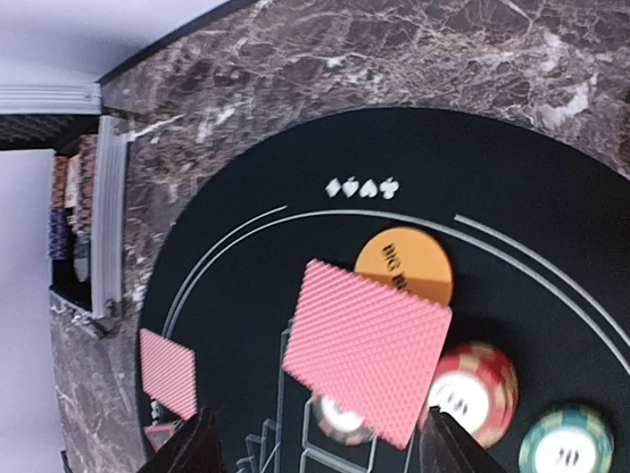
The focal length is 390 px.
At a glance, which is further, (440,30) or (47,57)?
(47,57)

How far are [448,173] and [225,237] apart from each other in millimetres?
152

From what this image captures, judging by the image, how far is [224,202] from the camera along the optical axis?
0.257m

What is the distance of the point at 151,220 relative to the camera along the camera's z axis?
0.326 metres

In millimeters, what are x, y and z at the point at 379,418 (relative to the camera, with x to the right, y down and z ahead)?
(29, 82, 160)

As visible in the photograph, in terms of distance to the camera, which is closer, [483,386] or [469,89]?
[483,386]

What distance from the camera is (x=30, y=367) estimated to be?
0.589 m

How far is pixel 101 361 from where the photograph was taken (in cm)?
41.4

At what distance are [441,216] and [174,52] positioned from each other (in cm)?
29.4

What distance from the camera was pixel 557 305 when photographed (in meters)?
0.130

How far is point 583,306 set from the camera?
4.86 inches

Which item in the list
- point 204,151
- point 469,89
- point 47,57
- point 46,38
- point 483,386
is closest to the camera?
point 483,386

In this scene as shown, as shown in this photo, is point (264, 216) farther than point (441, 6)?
Yes

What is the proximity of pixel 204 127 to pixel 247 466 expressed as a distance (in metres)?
0.250

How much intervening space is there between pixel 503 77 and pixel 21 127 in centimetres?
48.4

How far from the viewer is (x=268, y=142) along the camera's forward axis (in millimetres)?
232

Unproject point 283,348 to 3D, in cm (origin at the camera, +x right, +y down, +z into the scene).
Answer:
(-1.8, 6.5, 21.9)

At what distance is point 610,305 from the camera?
0.117 meters

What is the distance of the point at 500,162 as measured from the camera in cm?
14.7

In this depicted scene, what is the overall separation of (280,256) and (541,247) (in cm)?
14.0

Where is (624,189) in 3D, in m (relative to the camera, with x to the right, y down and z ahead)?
(0.117, -0.018, 0.114)

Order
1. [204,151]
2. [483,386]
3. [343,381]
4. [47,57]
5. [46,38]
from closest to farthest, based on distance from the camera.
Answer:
[483,386] < [343,381] < [204,151] < [46,38] < [47,57]

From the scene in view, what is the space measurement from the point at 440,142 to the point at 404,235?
1.77 inches
